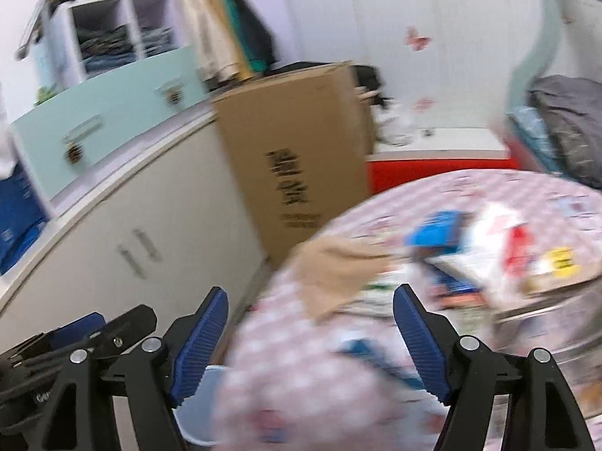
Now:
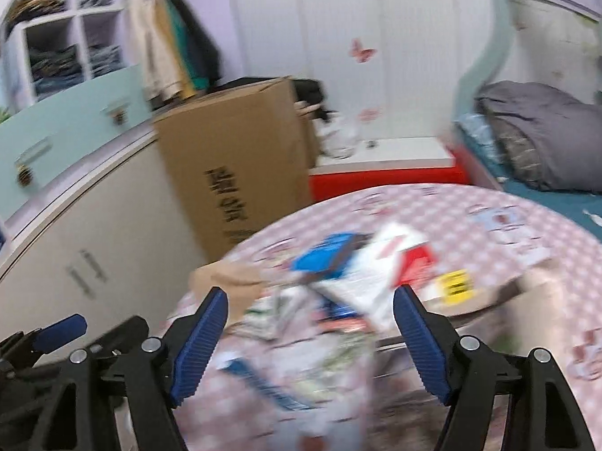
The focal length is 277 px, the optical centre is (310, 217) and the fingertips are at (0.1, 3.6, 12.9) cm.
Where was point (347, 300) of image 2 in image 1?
[466, 274]
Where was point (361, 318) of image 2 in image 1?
[479, 293]
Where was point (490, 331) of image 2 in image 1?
[601, 298]
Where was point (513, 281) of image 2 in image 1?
out of view
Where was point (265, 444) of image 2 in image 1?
[388, 429]
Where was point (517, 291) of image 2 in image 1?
out of view
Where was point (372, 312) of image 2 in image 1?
[489, 286]
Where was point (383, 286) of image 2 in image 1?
[496, 261]
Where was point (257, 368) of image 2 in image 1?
[377, 348]
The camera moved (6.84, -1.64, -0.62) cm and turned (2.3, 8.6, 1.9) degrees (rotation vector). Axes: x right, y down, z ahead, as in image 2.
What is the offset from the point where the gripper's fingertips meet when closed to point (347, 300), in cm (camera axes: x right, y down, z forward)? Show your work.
Match in image 1: (466, 274)
Lens distortion: too large to triangulate
Depth ≈ 21.3 cm
Right of the camera ≈ 2.9 cm
Down from the camera ≈ 6.7 cm
Offset = (right, down, depth) - fingertips = (2.9, 6.7, 21.3) - (0.1, 3.6, 12.9) = (2.8, 3.1, 8.4) cm
Would the fingertips close on that exact spot? no
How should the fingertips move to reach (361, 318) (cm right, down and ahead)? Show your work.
Match in image 1: (479, 293)
Lens distortion: too large to triangulate
Depth ≈ 21.2 cm
Right of the camera ≈ 4.2 cm
Down from the camera ≈ 8.3 cm
Offset = (right, down, depth) - fingertips = (4.2, 8.3, 21.2) - (0.1, 3.6, 12.9) = (4.1, 4.7, 8.3) cm
Would the fingertips close on that exact spot? no
